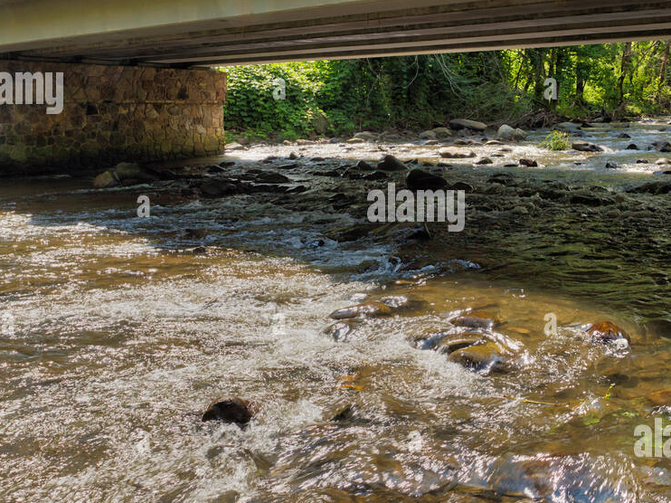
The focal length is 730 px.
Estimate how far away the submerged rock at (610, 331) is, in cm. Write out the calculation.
Opposite edges: (586, 332), (629, 339)
True size ≈ 32.3 cm
Size in the image = √((629 - 586)² + (339 - 332)²) = 44 px
Distance = focal length × true size / size in the image = 730 × 32.3 / 44 = 535.9 cm
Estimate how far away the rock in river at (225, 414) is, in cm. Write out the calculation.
Opposite edges: (208, 407), (253, 416)
True size ≈ 25.9 cm
Size in the image = √((253 - 208)² + (416 - 407)²) = 46 px
Distance = focal length × true size / size in the image = 730 × 25.9 / 46 = 411.0 cm
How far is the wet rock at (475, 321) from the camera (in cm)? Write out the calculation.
Opposite edges: (449, 318), (493, 325)
True size ≈ 35.1 cm
Size in the image = √((493 - 449)² + (325 - 318)²) = 45 px
Distance = focal length × true size / size in the image = 730 × 35.1 / 45 = 569.4 cm
